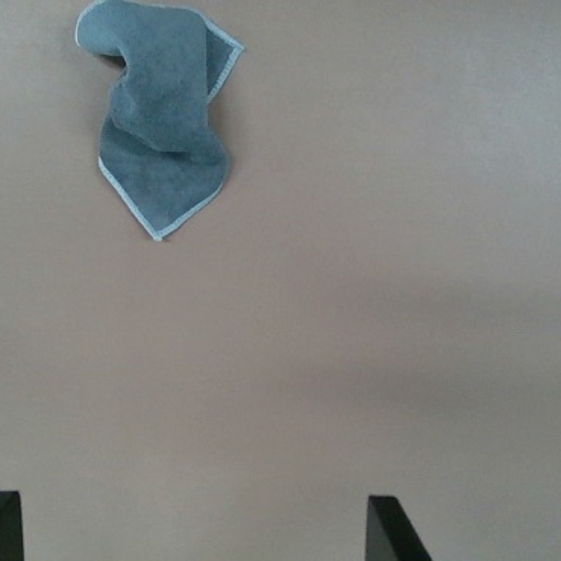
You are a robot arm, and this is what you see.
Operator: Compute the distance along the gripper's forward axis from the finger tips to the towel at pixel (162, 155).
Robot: Roughly 15.8 in.
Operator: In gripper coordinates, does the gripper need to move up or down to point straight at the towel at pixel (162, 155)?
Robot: The gripper should go up.
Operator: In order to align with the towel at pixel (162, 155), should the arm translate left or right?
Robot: Left, that's it.
